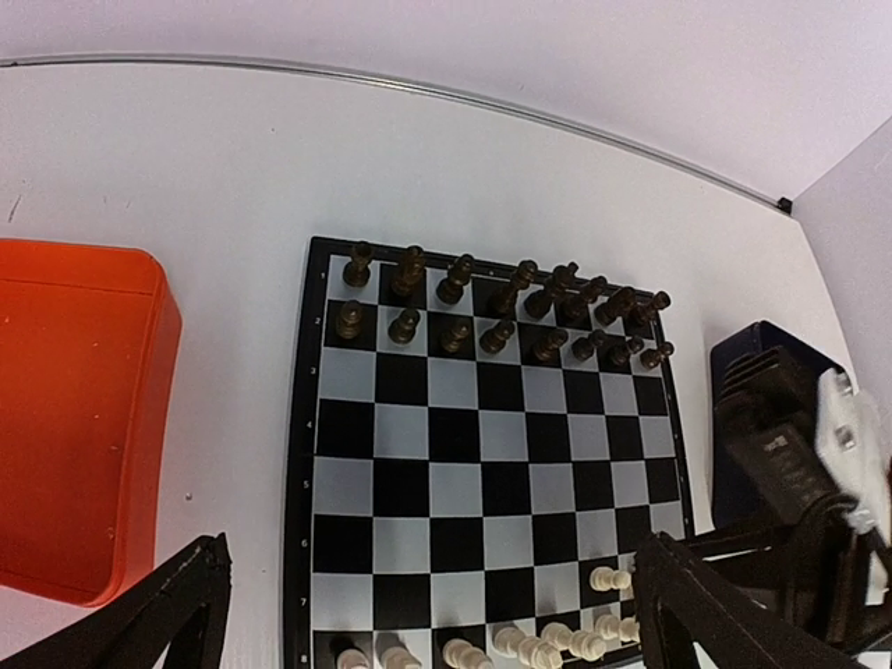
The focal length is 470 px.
Query: Taking the board at column 463, row 484 as the fixed target, in which direction, right or left, must the orange tray at column 91, row 324 travel within the frame?
Result: Right
Query: Is the orange tray at column 91, row 324 located up or down from the board at column 463, row 484, as seen in the picture?
Result: Up
Query: Would the fingertips move past the board at column 463, row 484 with the gripper advancing 6 cm? Write 1 for yes and 0 for no.
Result: 0
Query: Is the gripper's fingertip position short of the orange tray at column 91, row 324 after moving 9 cm forward? Write 1 for yes and 0 for no.
Result: 1
